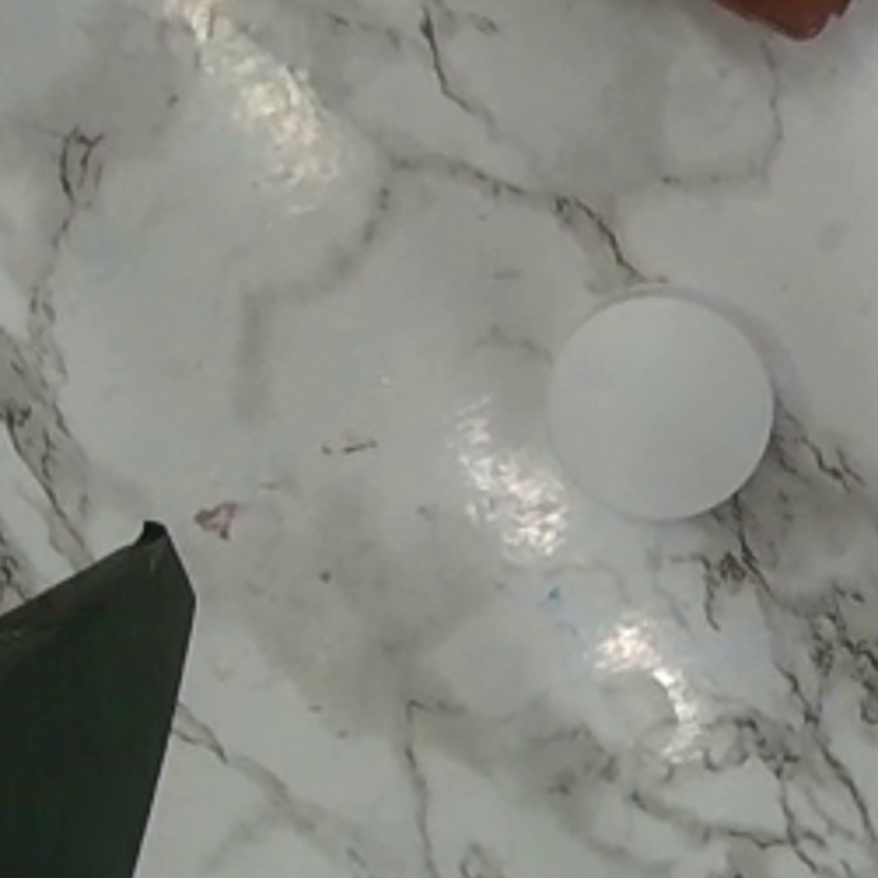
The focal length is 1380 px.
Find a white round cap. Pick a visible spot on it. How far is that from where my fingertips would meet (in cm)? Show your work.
Where the fingertips would meet: pixel (568, 577), depth ≈ 14.9 cm
White round cap: pixel (659, 397), depth ≈ 23.3 cm
Ahead = object depth - fingertip depth = 23.3 - 14.9 = 8.4 cm
Right of the fingertips ≈ 1.2 cm
Down from the fingertips ≈ -1.9 cm
Straight-line distance = √(ahead² + right² + down²) = √(8.4² + 1.2² + (-1.9)²) = 8.7 cm
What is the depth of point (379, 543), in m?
0.254
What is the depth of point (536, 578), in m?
0.252
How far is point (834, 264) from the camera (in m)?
0.235
